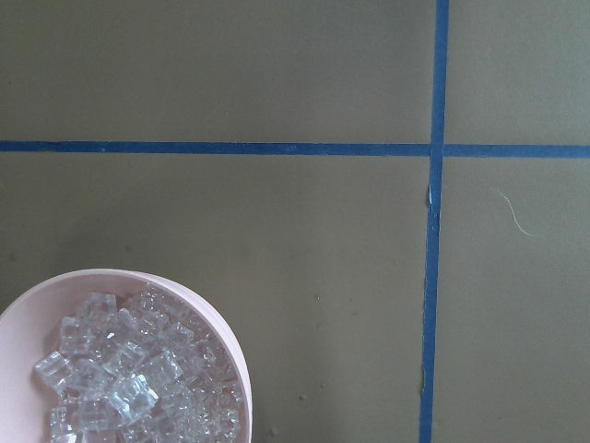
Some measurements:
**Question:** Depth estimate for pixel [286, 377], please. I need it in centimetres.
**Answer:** 37

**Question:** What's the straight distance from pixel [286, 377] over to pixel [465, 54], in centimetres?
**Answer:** 31

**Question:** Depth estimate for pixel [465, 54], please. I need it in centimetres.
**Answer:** 35

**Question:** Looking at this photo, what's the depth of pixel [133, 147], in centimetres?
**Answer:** 38

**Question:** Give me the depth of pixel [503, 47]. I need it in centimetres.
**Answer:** 35

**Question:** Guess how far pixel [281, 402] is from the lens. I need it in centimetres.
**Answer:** 38

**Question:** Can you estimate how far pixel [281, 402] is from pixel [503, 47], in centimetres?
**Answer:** 35

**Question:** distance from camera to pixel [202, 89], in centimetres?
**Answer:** 37

